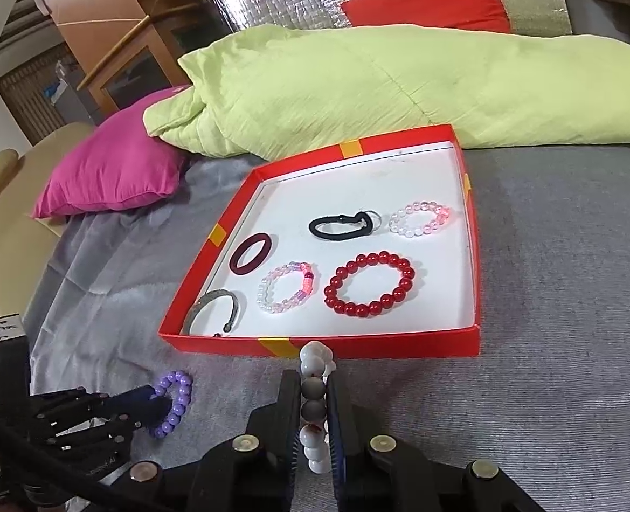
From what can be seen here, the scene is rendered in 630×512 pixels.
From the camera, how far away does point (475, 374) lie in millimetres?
165

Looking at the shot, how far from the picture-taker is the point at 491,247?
22.7cm

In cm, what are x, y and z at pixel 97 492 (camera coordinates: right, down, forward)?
(-3.9, 4.0, 3.7)

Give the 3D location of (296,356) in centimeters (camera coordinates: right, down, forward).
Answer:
(-1.3, 7.0, 22.4)

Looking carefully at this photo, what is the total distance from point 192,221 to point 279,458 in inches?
18.97

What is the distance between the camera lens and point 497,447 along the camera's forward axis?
0.130 metres

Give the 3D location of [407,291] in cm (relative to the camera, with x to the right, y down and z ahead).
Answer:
(6.3, 2.3, 22.1)

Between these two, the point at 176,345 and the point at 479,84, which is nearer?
the point at 176,345

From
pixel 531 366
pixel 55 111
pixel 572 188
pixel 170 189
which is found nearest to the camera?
pixel 531 366

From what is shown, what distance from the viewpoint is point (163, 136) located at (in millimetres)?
523

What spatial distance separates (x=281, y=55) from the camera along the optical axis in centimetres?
39.8

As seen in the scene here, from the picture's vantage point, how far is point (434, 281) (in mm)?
221

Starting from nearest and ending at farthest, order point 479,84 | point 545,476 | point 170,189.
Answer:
point 545,476 → point 479,84 → point 170,189

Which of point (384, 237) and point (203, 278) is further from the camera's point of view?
point (203, 278)

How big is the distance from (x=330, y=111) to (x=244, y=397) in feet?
1.099

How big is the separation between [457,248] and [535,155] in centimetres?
17.7

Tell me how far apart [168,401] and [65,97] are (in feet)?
15.550

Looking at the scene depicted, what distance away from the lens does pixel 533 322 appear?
17.0cm

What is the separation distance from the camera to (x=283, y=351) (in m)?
0.224

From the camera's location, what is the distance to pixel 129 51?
0.754 metres

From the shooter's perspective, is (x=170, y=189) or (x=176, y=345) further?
(x=170, y=189)

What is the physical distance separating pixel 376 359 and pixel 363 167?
0.245 meters

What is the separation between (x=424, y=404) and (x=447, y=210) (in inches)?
6.44
